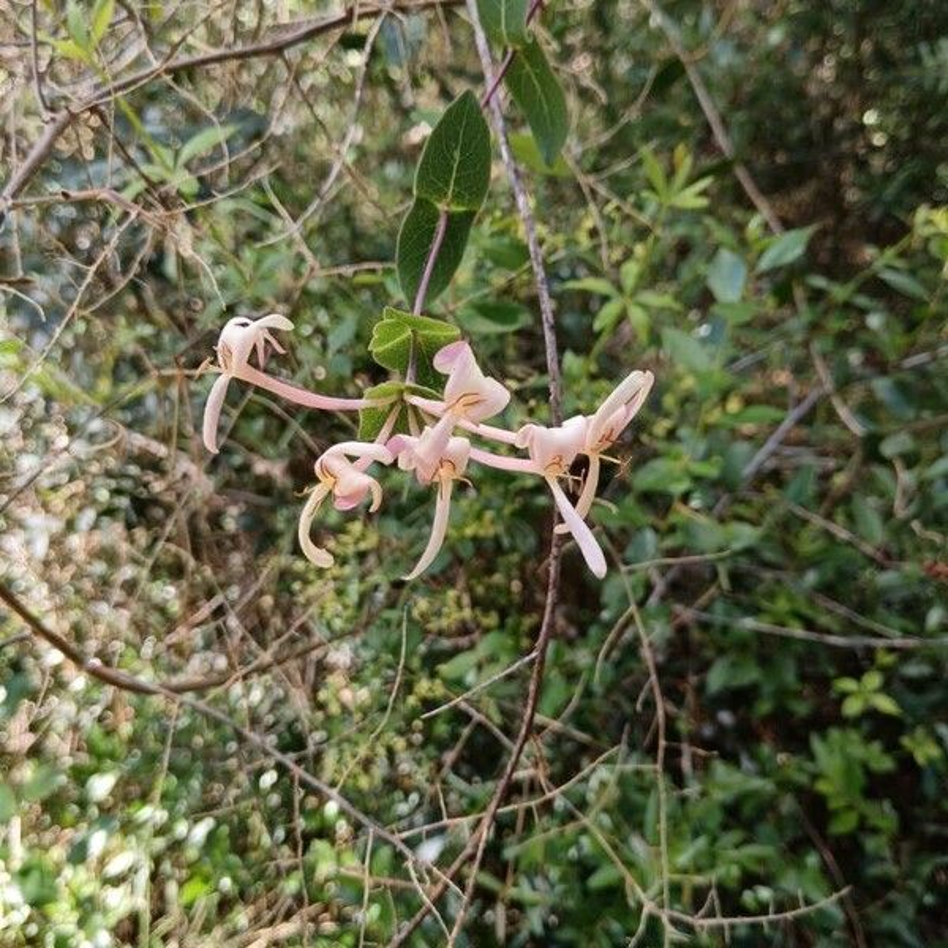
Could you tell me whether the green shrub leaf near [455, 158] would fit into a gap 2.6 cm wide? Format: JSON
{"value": true}
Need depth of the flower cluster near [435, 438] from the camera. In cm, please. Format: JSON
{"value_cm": 24.0}
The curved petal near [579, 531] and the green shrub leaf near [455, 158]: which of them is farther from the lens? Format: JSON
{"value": "green shrub leaf"}
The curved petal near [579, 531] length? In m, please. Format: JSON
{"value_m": 0.019}
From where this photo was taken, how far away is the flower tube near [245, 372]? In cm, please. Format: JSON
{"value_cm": 26.1}
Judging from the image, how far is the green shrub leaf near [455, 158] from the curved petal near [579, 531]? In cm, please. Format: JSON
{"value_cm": 9.2}
